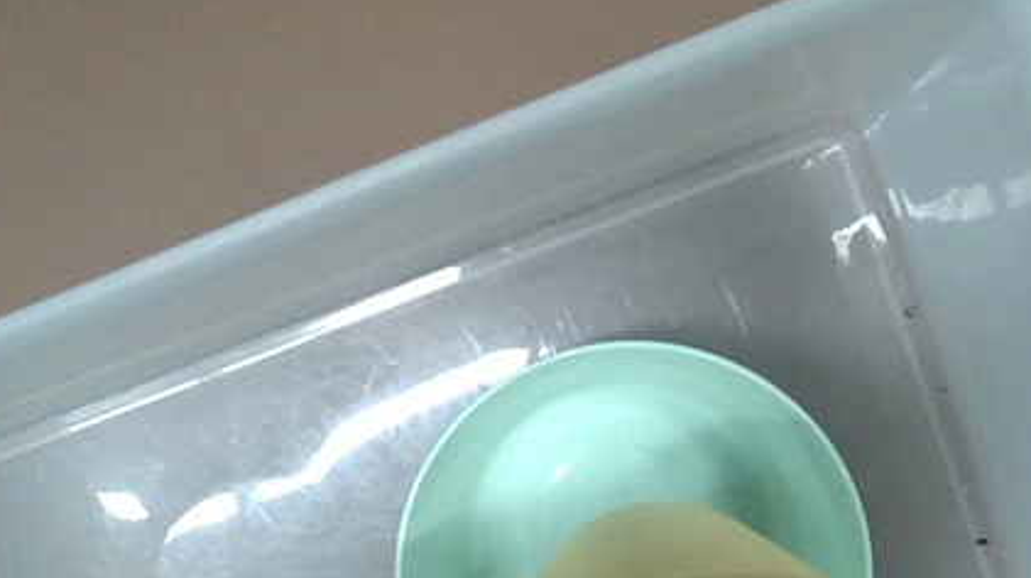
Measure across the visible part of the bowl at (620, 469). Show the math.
True size ≈ 12.5 cm
Edge pixels: (396, 558), (832, 448)
Size in the image = sqrt((832 - 396)^2 + (558 - 448)^2) = 450 px
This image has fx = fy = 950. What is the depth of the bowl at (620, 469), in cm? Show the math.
Depth = focal length * true size / size in the image = 950 * 12.5 / 450 = 26.4 cm
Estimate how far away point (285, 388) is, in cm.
28.5
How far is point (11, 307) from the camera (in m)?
0.287
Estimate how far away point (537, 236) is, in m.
0.276
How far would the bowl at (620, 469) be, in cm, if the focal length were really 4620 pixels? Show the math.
Depth = focal length * true size / size in the image = 4620 * 12.5 / 450 = 128.3 cm
